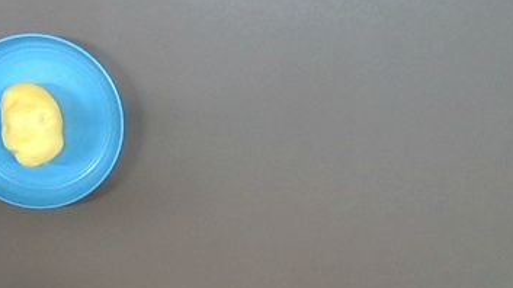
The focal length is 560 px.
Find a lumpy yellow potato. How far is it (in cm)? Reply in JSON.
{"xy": [32, 120], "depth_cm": 59.1}
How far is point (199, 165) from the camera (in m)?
0.651
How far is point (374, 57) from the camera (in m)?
0.622
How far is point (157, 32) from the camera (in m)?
0.624
